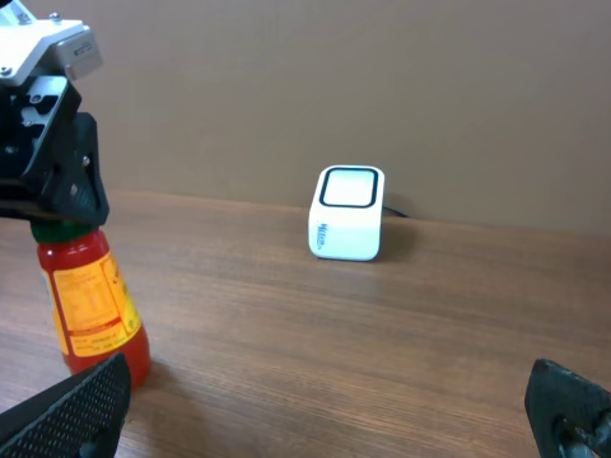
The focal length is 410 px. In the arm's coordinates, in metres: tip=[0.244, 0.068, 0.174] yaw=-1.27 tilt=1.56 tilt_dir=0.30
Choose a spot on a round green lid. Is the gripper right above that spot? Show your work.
Round green lid: at (50, 230)
Spot straight below the gripper: below the picture
Error right in the picture ~ -0.188 m
Error up in the picture ~ 0.174 m
Picture right, in the arm's axes = (cos(yaw), sin(yaw)) = (cos(-1.27), sin(-1.27)) = (0.296, -0.955)
Picture up, in the arm's axes = (-sin(yaw), cos(yaw)) = (0.955, 0.296)
Move = error right * picture right + error up * picture up = -0.188 * (0.296, -0.955) + 0.174 * (0.955, 0.296) = (0.111, 0.231) m
Goal = tip + move = (0.244, 0.068) + (0.111, 0.231) = (0.355, 0.299) m
Distance to move = sqrt(0.111**2 + 0.231**2) = 0.256 m
Lined up (within 0.02 m)? 0.256 >= 0.02, so no
